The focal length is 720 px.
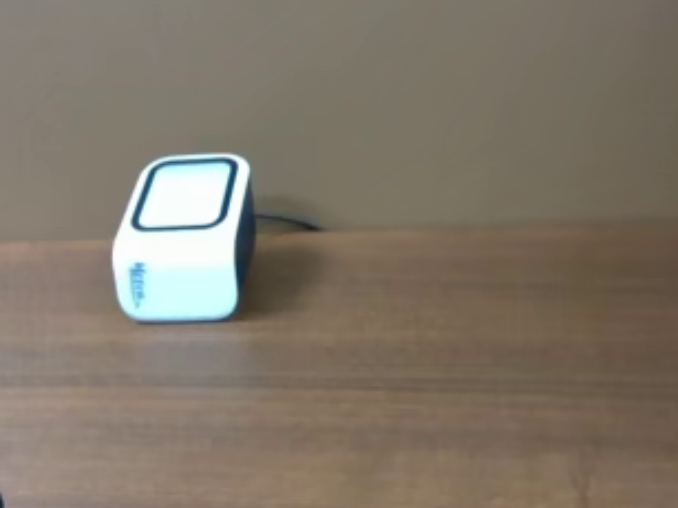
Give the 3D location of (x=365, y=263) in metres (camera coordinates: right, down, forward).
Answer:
(0.022, 0.008, 0.576)

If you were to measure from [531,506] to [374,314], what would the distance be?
196mm

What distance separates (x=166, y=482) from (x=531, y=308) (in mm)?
267

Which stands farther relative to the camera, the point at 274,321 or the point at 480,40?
the point at 480,40

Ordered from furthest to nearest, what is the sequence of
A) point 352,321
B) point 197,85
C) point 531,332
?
point 197,85 → point 352,321 → point 531,332

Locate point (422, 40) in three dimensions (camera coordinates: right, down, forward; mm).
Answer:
(66, -167, 560)

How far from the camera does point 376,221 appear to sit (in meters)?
0.634

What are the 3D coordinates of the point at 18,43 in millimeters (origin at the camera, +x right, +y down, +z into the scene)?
(-268, -177, 598)

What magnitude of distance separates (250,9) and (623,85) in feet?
0.983

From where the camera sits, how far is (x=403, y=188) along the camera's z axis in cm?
61.7

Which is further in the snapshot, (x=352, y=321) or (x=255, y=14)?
(x=255, y=14)

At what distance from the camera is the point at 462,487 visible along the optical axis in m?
0.351

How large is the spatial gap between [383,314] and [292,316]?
0.064m

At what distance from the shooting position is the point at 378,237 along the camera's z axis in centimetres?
61.7

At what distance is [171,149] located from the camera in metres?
0.626

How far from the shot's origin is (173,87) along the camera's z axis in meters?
0.600

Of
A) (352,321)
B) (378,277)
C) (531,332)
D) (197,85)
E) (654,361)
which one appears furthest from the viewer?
(197,85)

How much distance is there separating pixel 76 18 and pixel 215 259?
0.827 ft

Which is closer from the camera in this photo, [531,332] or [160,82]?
[531,332]

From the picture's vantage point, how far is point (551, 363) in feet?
1.426

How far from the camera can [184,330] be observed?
50.7 cm

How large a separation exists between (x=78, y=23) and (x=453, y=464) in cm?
45.9

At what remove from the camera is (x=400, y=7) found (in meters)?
0.550
